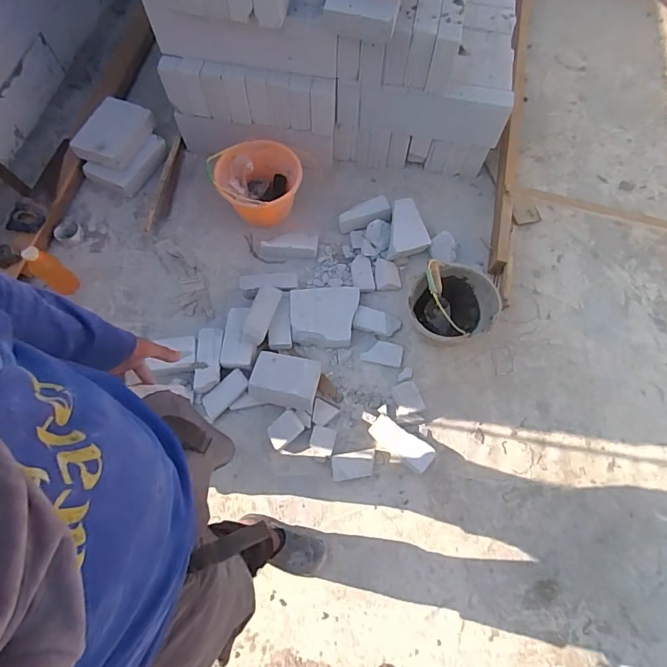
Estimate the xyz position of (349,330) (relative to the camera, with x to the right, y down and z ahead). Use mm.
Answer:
(52, -20, 1482)

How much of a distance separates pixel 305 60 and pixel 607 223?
3.961 feet

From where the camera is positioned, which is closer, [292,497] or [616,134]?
[292,497]

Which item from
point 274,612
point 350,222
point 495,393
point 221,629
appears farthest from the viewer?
point 350,222

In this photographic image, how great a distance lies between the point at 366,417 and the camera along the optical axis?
4.683 ft

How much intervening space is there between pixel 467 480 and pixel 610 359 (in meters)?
0.648

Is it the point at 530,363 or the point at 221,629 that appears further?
the point at 530,363

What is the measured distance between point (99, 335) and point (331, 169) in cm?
131.8

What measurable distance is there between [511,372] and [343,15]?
3.866 feet

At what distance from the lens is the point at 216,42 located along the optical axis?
127.1 cm

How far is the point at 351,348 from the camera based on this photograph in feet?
4.885

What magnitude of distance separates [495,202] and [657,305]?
0.670m

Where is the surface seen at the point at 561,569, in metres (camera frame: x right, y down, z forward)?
(0.635, 0.646, 1.302)

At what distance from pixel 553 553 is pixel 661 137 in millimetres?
1661

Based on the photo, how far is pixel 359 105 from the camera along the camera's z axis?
1480 mm

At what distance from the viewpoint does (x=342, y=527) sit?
1350 millimetres

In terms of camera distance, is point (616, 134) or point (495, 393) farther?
point (616, 134)

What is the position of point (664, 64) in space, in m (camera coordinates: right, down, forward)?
(1.525, -1.243, 1.905)

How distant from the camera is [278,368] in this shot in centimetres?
142.6

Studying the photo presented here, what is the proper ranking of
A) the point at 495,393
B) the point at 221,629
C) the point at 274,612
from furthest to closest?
the point at 495,393, the point at 274,612, the point at 221,629

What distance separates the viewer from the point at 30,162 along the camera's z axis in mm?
1639

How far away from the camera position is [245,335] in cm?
143.9

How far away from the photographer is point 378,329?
1513 mm
